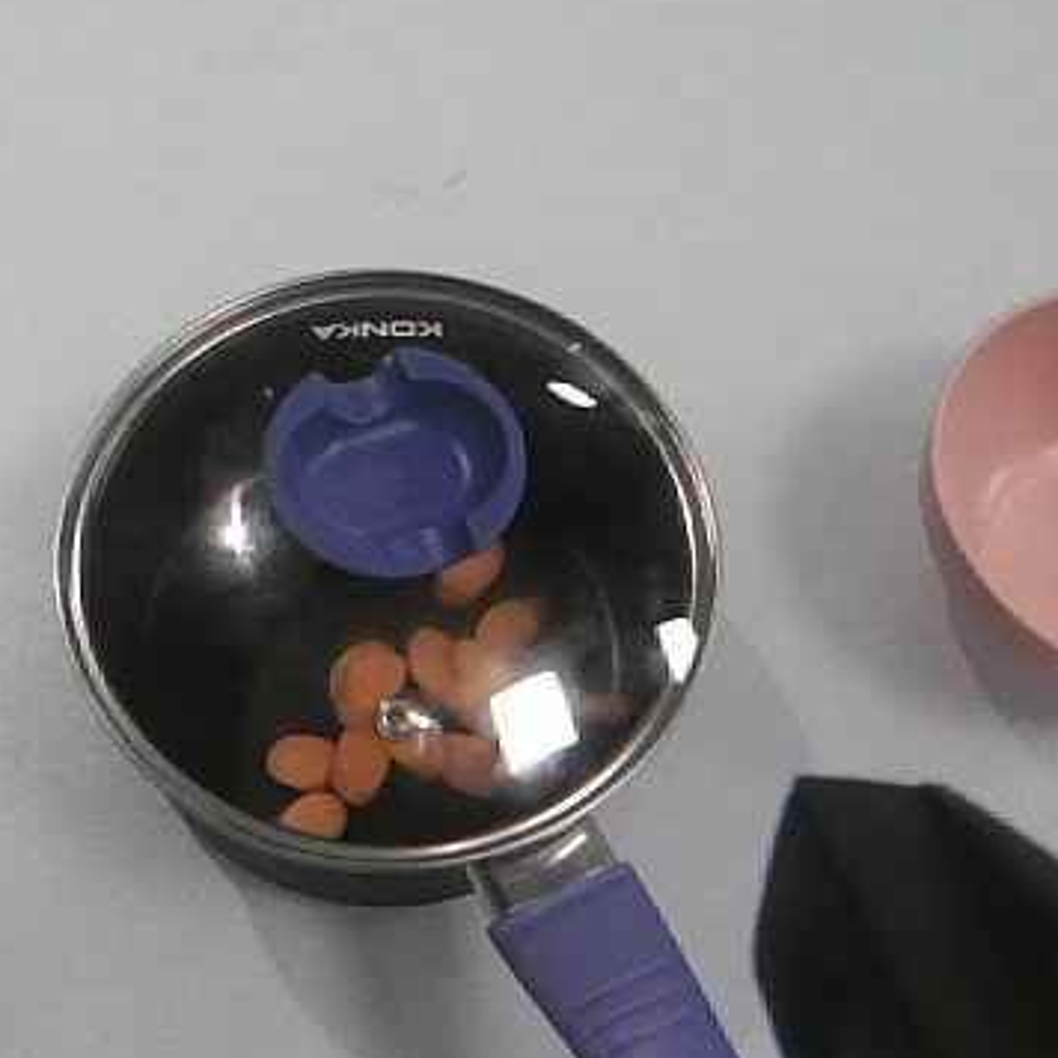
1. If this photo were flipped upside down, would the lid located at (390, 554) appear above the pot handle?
no
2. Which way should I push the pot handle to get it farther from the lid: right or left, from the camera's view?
right
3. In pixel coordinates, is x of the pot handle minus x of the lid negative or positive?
positive
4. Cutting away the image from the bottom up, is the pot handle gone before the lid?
yes
